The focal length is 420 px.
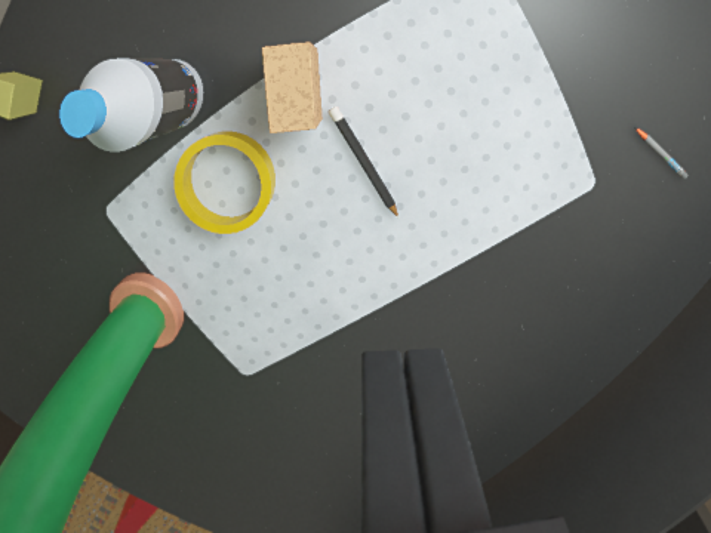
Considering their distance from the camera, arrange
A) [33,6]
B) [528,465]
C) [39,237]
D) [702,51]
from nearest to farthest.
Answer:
[33,6] < [702,51] < [39,237] < [528,465]

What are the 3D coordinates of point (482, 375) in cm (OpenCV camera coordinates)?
(15.8, 13.6, 49.7)

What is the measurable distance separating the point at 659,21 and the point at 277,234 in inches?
18.40

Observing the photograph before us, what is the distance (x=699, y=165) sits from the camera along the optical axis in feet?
1.228

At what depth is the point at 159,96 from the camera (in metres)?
0.261

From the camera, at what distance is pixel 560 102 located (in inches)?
13.88

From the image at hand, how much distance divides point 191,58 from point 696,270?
649 millimetres

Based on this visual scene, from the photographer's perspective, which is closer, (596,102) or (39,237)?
(596,102)

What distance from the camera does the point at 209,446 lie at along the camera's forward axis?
55.5 centimetres

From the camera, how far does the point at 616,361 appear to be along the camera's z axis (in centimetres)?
49.8

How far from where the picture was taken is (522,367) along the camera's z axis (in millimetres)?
494

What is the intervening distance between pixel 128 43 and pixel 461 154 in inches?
13.38

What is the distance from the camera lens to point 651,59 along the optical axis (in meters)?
0.327

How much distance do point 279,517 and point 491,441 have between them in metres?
0.390

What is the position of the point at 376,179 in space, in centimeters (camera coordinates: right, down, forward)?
(1.9, -7.9, 37.9)

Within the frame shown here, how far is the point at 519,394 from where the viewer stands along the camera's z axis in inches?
20.28

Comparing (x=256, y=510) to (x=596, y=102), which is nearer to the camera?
(x=596, y=102)

